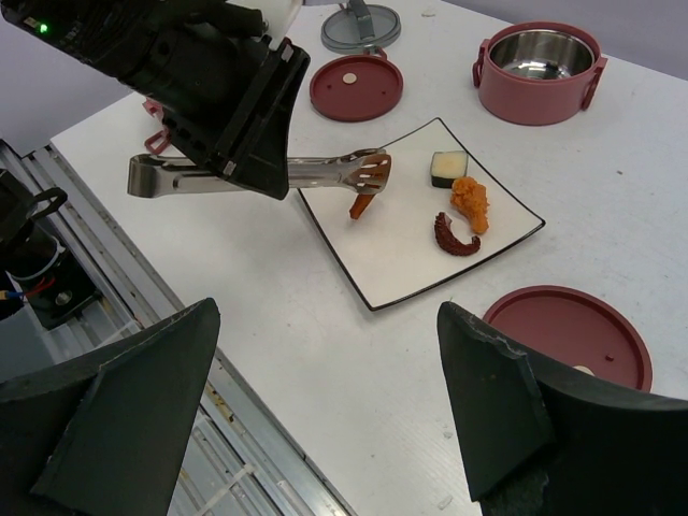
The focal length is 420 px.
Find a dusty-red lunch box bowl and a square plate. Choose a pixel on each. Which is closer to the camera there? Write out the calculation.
Dusty-red lunch box bowl: pixel (539, 70), depth ~ 60.3 cm
Square plate: pixel (392, 260), depth ~ 46.3 cm
Compare the depths: 46.3 < 60.3
Answer: square plate
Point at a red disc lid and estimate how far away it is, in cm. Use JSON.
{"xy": [567, 325], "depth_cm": 40.3}
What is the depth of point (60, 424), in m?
0.067
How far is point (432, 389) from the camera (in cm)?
39.0
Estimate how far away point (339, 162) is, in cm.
41.0
